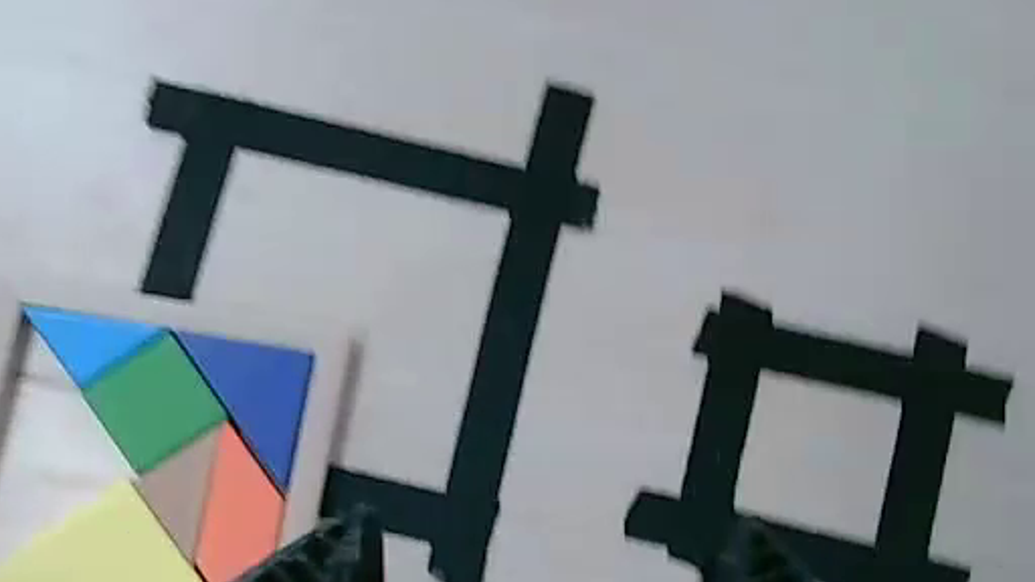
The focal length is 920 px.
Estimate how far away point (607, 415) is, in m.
0.31
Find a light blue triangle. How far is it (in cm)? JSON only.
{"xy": [85, 342], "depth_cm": 29.9}
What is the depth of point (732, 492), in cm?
31.2
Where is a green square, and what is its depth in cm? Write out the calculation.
Location: (154, 403)
Edges: (124, 359), (183, 446)
Span in the image = sqrt((183 - 124)**2 + (446 - 359)**2) = 105 px
Physical span ~ 3.4 cm
Distance from the camera = focal length * physical span / span in the image = 920 * 3.4 / 105 = 29.8 cm
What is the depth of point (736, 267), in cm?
31.5
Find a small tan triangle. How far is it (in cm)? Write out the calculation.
Location: (176, 486)
Edges: (140, 480), (208, 494)
Span in the image = sqrt((208 - 140)**2 + (494 - 480)**2) = 69 px
Physical span ~ 2.2 cm
Distance from the camera = focal length * physical span / span in the image = 920 * 2.2 / 69 = 29.3 cm
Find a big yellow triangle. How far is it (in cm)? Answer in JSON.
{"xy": [110, 566], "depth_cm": 29.4}
